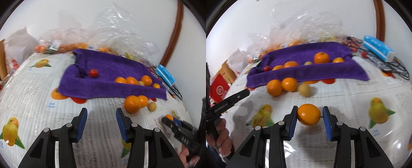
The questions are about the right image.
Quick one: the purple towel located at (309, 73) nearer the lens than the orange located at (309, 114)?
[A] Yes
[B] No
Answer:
[B]
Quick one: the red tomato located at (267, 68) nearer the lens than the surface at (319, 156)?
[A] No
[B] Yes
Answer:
[A]
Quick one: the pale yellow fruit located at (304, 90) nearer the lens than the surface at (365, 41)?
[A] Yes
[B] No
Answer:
[A]
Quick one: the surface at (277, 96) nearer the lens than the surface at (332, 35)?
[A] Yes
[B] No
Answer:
[A]
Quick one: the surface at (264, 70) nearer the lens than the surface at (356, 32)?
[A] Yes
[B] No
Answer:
[A]
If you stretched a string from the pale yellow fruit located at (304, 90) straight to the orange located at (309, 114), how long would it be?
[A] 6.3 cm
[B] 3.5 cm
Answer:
[A]
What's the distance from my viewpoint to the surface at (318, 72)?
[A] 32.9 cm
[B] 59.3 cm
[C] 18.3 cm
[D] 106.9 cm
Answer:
[C]
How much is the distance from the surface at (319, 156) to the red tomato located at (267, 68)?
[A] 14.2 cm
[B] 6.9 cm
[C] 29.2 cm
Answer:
[C]
